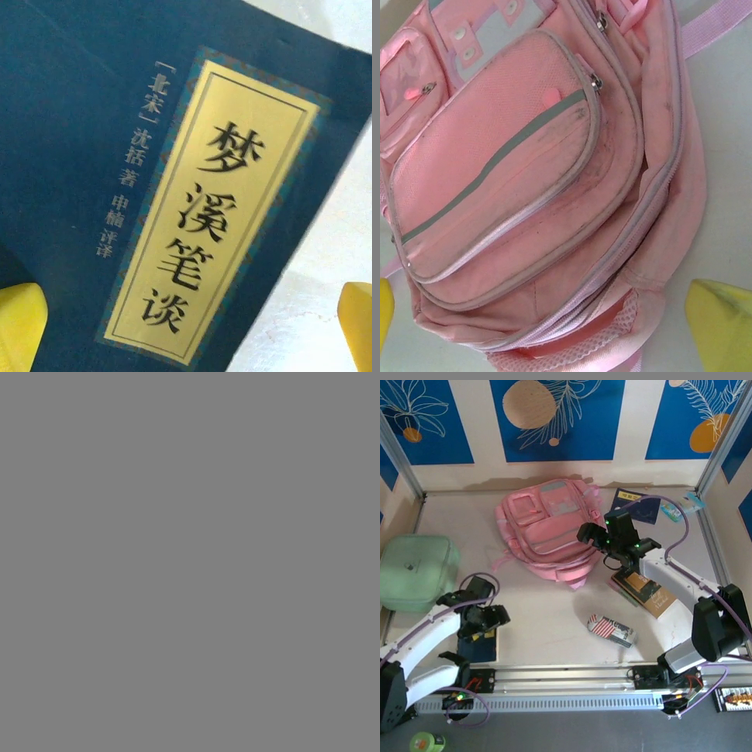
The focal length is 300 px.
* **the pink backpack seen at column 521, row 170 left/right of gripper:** left
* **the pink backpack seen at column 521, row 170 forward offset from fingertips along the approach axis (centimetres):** 13.3
